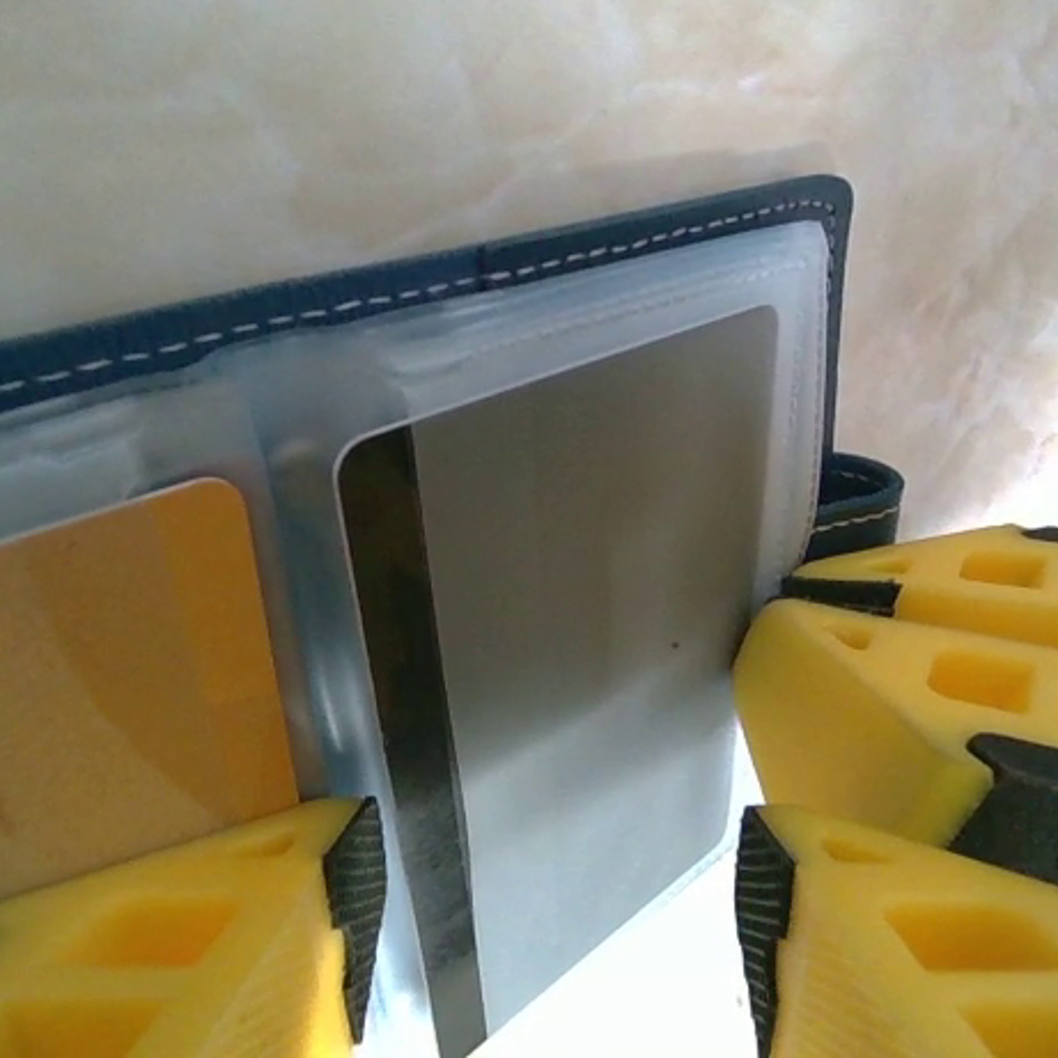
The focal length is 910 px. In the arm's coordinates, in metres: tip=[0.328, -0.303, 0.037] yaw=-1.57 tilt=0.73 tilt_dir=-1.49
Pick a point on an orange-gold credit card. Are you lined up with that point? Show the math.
Orange-gold credit card: at (56, 696)
Going straight down, the gripper lands at: (503, 796)
Gap right in the picture ≈ -0.040 m
Gap up in the picture ≈ 0.029 m
Picture right, in the arm's axes = (cos(yaw), sin(yaw)) = (cos(-1.57), sin(-1.57)) = (0.001, -1.000)
Picture up, in the arm's axes = (-sin(yaw), cos(yaw)) = (1.000, 0.001)
Move = gap right × picture right + gap up × picture up = -0.040 × (0.001, -1.000) + 0.029 × (1.000, 0.001) = (0.029, 0.040) m
Target = tip + move = (0.328, -0.303) + (0.029, 0.040) = (0.357, -0.263) m
Length of the move = √(0.029² + 0.040²) = 0.049 m
Lined up (within 0.02 m)? 0.049 ≥ 0.02, so no
